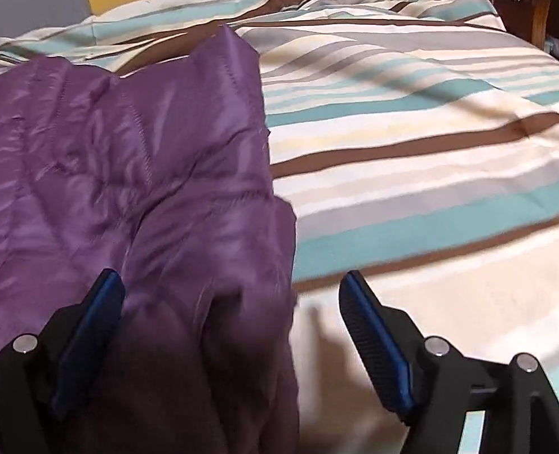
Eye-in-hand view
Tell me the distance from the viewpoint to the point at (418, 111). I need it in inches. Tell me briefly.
10.5 inches from the camera.
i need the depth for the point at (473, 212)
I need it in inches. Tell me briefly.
Roughly 7.9 inches.
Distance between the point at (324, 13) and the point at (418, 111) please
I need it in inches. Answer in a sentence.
The distance is about 13.6 inches.
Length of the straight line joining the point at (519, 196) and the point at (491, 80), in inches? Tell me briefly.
6.0 inches or so.
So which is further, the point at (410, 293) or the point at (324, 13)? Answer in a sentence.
I think the point at (324, 13).
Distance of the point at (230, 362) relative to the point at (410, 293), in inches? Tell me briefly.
Approximately 4.2 inches.
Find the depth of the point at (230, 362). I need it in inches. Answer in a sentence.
It's about 4.3 inches away.
